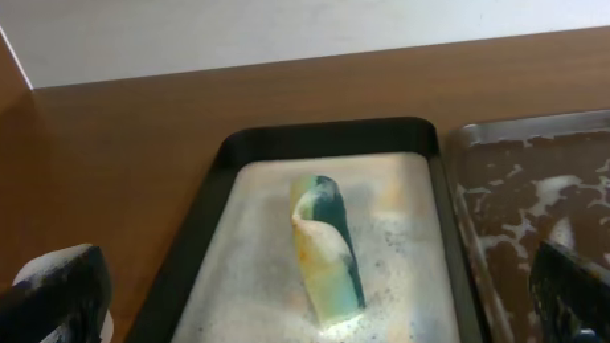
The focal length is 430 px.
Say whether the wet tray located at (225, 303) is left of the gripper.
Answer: yes
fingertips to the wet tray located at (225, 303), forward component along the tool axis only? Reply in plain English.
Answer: Depth-wise, along the approach, the wet tray located at (225, 303) lies in front of the fingers by 12.9 centimeters.
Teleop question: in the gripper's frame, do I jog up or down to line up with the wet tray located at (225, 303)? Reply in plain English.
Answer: In the gripper's own frame, the vertical direction toward the wet tray located at (225, 303) is down.
